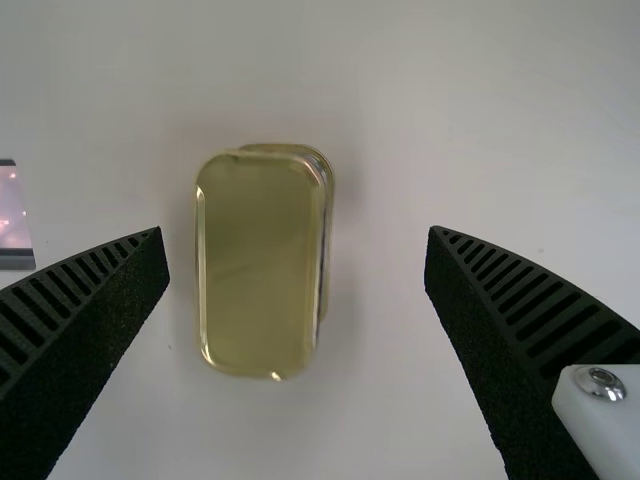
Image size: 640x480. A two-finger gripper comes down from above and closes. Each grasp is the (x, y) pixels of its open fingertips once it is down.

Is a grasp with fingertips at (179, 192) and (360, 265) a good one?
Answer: Yes

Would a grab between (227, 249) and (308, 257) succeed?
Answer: No

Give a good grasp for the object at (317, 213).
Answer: [[190, 247], [346, 259]]

